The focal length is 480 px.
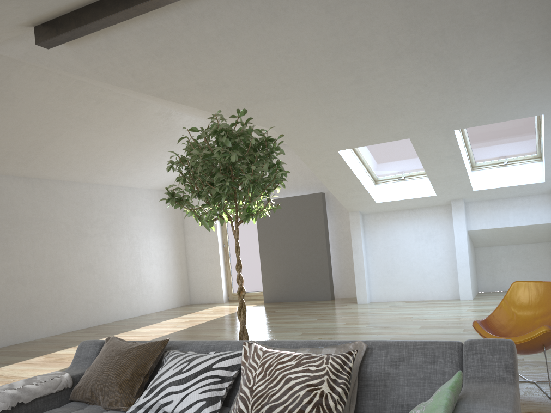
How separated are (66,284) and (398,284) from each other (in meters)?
6.05

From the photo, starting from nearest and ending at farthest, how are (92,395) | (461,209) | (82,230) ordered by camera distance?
(92,395) < (461,209) < (82,230)

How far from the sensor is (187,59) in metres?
5.61

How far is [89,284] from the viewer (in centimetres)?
944

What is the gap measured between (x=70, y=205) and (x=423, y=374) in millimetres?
8625

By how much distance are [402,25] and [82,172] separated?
667cm

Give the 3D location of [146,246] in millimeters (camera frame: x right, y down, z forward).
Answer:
(-2836, 898, 10898)

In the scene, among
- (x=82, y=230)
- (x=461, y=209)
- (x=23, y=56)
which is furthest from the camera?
(x=82, y=230)

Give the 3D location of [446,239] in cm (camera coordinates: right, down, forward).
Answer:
(299, 57, 825)

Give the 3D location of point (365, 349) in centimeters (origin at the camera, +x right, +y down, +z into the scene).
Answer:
(40, 64, 210)

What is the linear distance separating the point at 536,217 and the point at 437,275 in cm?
187

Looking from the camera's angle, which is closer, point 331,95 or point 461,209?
point 331,95

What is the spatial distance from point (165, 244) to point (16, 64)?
5.85m

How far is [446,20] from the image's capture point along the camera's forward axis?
467 cm

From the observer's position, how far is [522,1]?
4.37 meters

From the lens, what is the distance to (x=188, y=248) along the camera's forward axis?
11995 millimetres

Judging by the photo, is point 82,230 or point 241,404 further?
point 82,230

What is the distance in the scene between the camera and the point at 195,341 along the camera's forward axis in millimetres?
2667

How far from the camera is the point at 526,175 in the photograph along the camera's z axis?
24.1ft

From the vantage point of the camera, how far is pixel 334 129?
6.54 metres

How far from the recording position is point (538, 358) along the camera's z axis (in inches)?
156

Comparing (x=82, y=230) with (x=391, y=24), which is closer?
(x=391, y=24)

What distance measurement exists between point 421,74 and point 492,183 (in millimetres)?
3067
